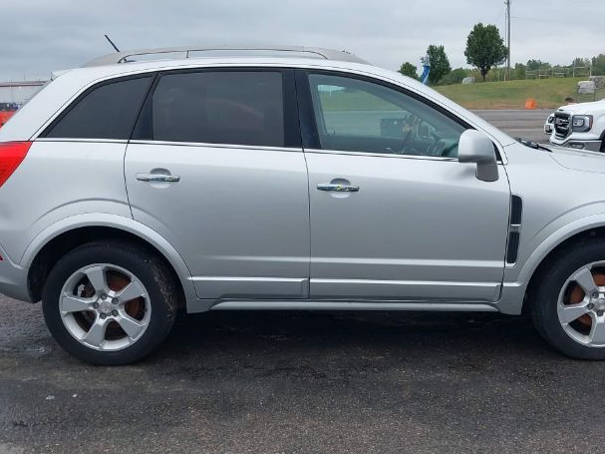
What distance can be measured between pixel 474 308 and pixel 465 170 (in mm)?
843

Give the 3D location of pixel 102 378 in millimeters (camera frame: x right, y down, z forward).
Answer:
(-1170, 886, 4259)

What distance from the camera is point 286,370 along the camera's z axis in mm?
4272

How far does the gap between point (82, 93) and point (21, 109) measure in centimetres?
40

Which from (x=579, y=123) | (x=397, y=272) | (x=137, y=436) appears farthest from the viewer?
(x=579, y=123)

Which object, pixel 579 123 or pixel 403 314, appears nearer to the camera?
pixel 403 314

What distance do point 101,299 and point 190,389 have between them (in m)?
0.79

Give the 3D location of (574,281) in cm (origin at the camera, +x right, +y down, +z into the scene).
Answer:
(161, 33, 416)

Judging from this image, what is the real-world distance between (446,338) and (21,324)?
302 cm

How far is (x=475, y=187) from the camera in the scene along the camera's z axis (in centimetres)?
406

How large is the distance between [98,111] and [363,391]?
228 centimetres

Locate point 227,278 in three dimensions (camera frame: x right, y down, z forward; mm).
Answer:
(-441, 307, 4268)

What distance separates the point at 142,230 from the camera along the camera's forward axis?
165 inches

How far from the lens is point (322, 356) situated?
448 centimetres

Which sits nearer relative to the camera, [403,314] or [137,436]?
[137,436]

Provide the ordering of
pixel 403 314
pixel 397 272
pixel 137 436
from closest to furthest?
pixel 137 436 < pixel 397 272 < pixel 403 314

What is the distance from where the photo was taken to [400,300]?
427 centimetres

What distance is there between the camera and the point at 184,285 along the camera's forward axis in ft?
14.1

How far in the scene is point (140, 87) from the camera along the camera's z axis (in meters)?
4.39

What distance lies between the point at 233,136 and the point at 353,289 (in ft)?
3.79

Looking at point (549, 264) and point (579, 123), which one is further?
point (579, 123)

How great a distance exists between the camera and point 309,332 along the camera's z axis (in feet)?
16.1

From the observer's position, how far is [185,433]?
354 centimetres
